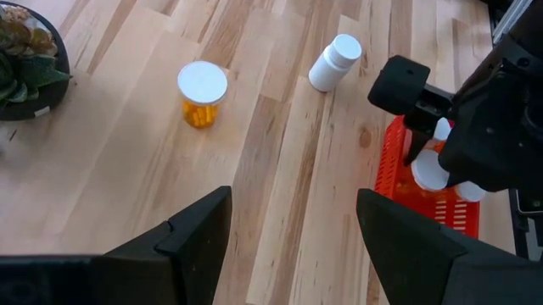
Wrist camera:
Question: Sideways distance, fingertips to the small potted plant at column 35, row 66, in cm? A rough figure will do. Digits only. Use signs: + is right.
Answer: -19

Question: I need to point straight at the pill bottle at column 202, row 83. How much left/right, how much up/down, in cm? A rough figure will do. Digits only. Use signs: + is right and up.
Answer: -8, 3

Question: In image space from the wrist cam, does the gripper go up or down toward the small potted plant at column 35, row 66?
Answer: up

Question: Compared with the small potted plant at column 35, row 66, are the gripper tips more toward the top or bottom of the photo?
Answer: bottom

